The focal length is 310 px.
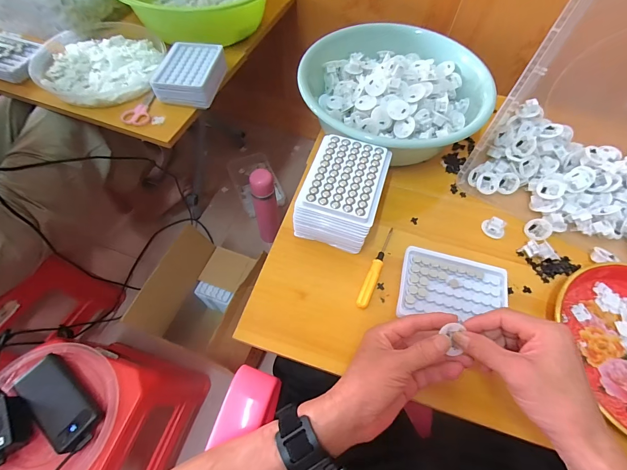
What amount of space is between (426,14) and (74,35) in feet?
2.327

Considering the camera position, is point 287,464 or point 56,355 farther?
point 56,355

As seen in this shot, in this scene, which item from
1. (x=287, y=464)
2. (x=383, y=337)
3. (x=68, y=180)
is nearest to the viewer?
(x=287, y=464)

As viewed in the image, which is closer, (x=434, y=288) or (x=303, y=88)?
(x=434, y=288)

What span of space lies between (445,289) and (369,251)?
0.356 feet

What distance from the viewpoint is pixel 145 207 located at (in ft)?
2.926

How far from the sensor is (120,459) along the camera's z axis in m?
0.508

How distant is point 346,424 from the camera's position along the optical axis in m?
0.289

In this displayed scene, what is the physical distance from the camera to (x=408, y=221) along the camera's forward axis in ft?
1.545

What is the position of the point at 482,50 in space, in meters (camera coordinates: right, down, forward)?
(0.409, -0.446, 0.759)

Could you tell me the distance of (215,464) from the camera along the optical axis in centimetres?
27.8

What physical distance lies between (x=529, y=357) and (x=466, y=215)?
0.830 ft

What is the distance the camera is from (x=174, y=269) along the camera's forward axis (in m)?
0.709

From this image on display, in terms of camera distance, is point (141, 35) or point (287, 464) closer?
point (287, 464)

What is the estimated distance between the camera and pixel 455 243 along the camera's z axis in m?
0.464

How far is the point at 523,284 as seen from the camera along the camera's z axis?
42.7cm

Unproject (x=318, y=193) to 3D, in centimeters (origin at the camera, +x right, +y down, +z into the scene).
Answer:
(0.6, -5.0, 38.2)

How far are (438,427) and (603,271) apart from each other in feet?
1.064

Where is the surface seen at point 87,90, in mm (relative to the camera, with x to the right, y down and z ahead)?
(-386, -246, 536)

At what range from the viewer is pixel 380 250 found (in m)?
0.443

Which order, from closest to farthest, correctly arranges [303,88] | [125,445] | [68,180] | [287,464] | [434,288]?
[287,464] < [434,288] < [303,88] < [125,445] < [68,180]

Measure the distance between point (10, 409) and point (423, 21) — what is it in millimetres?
1040

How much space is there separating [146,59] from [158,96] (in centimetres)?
9.0
